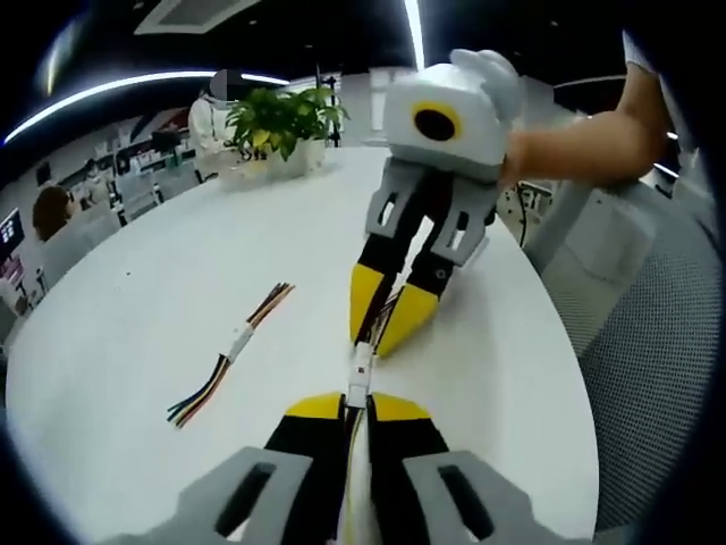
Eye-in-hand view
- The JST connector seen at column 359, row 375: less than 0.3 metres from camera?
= yep
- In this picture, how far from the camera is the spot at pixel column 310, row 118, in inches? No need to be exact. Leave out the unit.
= 22
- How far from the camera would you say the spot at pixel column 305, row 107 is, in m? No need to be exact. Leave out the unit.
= 0.54
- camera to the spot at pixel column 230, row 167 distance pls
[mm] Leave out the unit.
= 667
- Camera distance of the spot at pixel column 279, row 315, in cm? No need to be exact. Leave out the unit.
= 19
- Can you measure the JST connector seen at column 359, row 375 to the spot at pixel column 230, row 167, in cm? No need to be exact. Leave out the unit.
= 82
